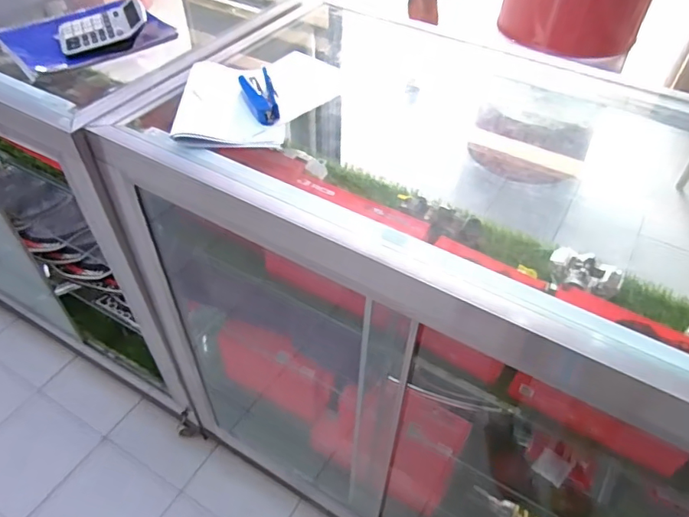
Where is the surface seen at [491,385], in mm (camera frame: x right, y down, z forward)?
(199, 172, 682)

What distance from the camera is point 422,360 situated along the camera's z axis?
70.6cm

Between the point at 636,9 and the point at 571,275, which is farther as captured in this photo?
the point at 636,9

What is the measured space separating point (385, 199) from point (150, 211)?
0.413m

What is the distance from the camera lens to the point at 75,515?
4.706 ft

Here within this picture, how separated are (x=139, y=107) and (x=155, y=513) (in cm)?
116.6

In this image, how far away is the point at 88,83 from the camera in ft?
4.009

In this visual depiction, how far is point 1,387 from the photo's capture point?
1.755 metres

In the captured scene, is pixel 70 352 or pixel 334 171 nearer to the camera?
pixel 334 171

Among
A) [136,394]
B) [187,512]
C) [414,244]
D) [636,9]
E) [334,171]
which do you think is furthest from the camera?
[636,9]

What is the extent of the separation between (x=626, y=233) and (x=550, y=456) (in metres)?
1.872

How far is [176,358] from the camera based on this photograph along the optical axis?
124.0 cm

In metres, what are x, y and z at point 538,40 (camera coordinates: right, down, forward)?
(0.810, -0.903, 2.178)

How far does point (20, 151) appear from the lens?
1.034 meters

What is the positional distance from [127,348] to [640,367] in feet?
4.675

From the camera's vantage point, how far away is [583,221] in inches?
96.81

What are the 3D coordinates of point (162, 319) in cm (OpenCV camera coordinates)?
(-39.1, 13.3, 109.9)

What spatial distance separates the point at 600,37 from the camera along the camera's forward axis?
2.106m

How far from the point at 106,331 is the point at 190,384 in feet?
1.483

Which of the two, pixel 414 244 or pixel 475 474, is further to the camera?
pixel 475 474

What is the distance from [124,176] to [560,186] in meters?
2.318

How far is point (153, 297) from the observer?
1.045 metres

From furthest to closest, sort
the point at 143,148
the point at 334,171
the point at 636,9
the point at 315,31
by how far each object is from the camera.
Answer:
the point at 636,9, the point at 315,31, the point at 334,171, the point at 143,148
